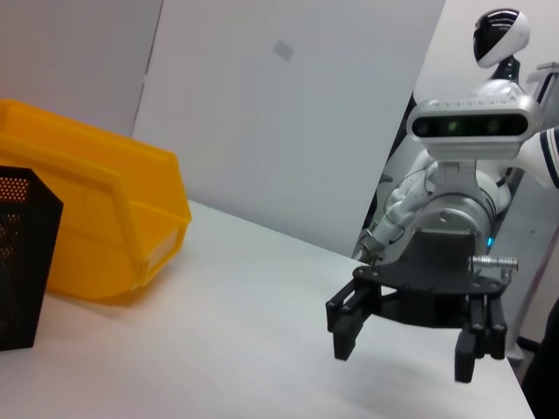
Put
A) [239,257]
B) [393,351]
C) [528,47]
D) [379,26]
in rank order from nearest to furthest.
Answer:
1. [393,351]
2. [239,257]
3. [379,26]
4. [528,47]

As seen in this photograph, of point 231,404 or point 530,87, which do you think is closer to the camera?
point 231,404

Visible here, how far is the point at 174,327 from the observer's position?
461 millimetres

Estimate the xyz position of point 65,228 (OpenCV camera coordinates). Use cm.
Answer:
(-16.9, 1.4, 43.7)

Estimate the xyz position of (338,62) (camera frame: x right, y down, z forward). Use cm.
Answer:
(9.8, -22.4, 80.1)

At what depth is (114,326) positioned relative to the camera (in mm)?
437

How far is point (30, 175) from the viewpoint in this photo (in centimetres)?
39.6

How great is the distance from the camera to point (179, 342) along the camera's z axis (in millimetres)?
443

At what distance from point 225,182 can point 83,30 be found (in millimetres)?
299

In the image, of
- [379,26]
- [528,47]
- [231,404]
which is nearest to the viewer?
[231,404]

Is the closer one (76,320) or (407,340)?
(76,320)

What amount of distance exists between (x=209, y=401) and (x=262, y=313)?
166 millimetres

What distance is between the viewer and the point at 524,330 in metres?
2.013

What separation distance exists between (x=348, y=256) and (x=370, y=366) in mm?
362

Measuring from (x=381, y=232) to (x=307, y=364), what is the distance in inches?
62.21

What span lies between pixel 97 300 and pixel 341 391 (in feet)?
0.731

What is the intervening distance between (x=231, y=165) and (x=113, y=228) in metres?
0.438

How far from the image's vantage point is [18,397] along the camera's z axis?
1.078ft

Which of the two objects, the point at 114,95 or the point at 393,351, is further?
the point at 114,95

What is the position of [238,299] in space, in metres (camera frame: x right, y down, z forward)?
(-0.037, 0.092, 0.553)

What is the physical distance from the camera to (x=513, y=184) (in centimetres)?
187.8

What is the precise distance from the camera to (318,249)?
801 millimetres

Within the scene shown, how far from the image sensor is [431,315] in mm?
367
